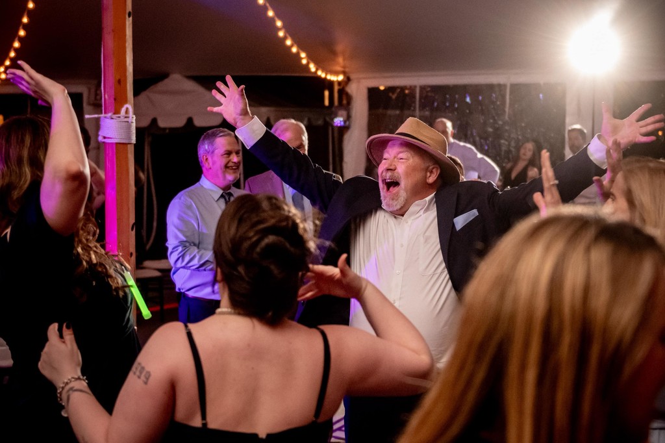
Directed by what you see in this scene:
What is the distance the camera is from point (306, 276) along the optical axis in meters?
1.59

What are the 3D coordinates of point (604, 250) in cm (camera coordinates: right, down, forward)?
(33, 4, 78)

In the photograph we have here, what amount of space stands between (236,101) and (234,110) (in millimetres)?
45

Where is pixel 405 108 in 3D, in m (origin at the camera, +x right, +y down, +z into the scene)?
(0.94, -1.46, 8.25)

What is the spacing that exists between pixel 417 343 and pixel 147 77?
7949mm

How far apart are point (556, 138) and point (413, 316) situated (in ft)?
18.8

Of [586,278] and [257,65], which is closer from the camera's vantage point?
[586,278]

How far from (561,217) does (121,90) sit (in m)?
2.23

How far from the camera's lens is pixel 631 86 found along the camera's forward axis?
24.4 ft

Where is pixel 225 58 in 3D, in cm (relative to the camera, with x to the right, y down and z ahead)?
(-126, -192, 754)

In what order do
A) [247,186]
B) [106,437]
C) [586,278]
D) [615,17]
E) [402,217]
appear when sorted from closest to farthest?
[586,278]
[106,437]
[402,217]
[247,186]
[615,17]

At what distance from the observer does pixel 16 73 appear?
1.71 m

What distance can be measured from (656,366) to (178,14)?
5806 millimetres

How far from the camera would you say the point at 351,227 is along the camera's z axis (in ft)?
9.57

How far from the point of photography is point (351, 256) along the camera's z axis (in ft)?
9.52

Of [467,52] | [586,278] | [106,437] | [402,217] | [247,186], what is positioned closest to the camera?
[586,278]

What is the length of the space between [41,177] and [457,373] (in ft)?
4.62

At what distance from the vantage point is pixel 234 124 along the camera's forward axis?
3.06 m

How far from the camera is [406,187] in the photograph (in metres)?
2.92

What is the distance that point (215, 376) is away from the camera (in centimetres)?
135

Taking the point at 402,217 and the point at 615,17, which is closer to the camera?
the point at 402,217

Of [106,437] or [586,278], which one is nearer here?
[586,278]

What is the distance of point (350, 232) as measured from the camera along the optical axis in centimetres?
291
